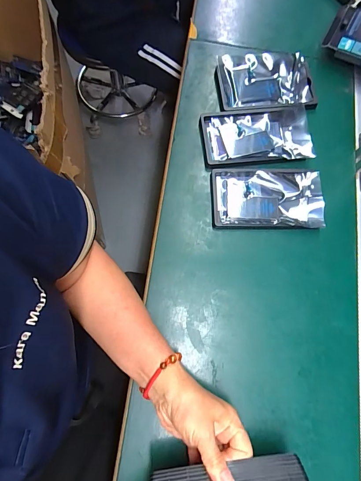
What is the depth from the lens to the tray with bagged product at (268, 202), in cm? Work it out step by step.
Edges: (212, 198), (323, 199)
True span across the line of sight ~ 16.9 cm
Span in the image = sqrt((323 - 212)**2 + (199 - 198)**2) = 111 px
Focal length ~ 310 px
Distance = focal length * true span / span in the image = 310 * 16.9 / 111 = 47.2 cm
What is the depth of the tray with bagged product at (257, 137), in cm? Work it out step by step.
Edges: (201, 142), (309, 132)
True span across the line of sight ~ 17.3 cm
Span in the image = sqrt((309 - 201)**2 + (142 - 132)**2) = 108 px
Distance = focal length * true span / span in the image = 310 * 17.3 / 108 = 49.7 cm
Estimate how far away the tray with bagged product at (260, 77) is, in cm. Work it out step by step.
Edges: (216, 82), (311, 79)
True span across the line of sight ~ 16.0 cm
Span in the image = sqrt((311 - 216)**2 + (82 - 79)**2) = 95 px
Distance = focal length * true span / span in the image = 310 * 16.0 / 95 = 52.2 cm
